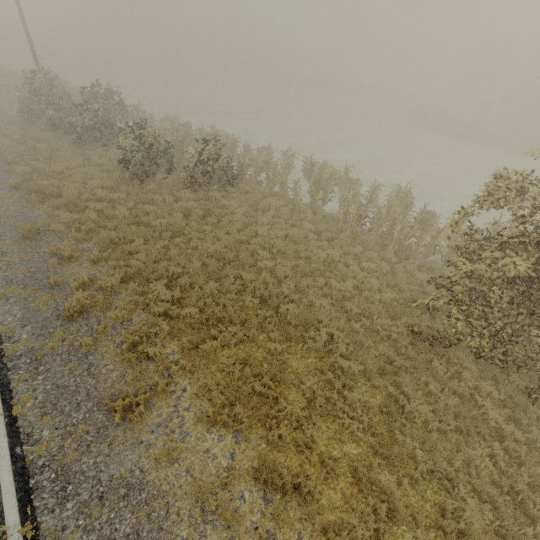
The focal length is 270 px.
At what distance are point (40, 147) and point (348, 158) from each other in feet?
73.7

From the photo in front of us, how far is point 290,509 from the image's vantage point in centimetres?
499

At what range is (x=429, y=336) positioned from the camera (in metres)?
7.86

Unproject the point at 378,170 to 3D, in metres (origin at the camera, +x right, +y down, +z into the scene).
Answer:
(8.80, -8.05, 21.92)

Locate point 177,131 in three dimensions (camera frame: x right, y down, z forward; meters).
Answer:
(-6.58, -9.89, 19.23)

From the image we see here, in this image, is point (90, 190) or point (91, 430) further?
point (90, 190)

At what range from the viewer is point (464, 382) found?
23.7ft

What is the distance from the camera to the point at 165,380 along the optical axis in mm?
6320

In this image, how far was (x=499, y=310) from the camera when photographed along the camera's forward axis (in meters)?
6.40

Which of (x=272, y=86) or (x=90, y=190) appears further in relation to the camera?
(x=272, y=86)

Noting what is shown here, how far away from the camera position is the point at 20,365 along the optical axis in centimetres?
646

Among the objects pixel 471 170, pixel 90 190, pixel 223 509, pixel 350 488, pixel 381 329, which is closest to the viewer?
pixel 223 509

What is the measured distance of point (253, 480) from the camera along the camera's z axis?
524cm

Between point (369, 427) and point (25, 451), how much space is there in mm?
7018

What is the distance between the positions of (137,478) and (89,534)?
2.99 feet

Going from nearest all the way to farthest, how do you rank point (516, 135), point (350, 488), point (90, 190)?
point (350, 488)
point (90, 190)
point (516, 135)

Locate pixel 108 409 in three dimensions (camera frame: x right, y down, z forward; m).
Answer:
(-3.55, 3.07, 5.94)

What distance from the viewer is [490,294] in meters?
5.99

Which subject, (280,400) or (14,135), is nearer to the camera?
(280,400)

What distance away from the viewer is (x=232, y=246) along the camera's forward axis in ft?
36.3
